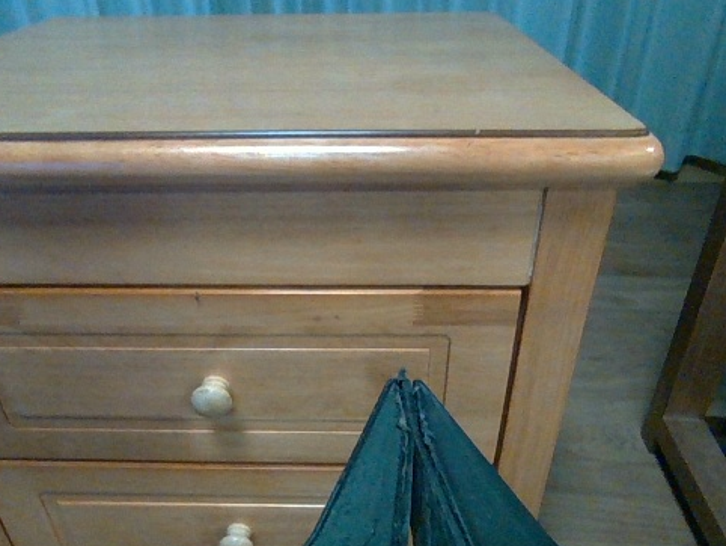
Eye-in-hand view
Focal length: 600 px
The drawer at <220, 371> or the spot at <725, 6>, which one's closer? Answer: the drawer at <220, 371>
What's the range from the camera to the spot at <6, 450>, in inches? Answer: 16.2 inches
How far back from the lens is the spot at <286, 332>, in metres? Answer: 0.355 metres
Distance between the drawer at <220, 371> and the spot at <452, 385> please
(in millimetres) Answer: 145 millimetres
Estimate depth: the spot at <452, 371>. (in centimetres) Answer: 37.1 centimetres
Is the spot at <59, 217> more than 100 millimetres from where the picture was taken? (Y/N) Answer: Y
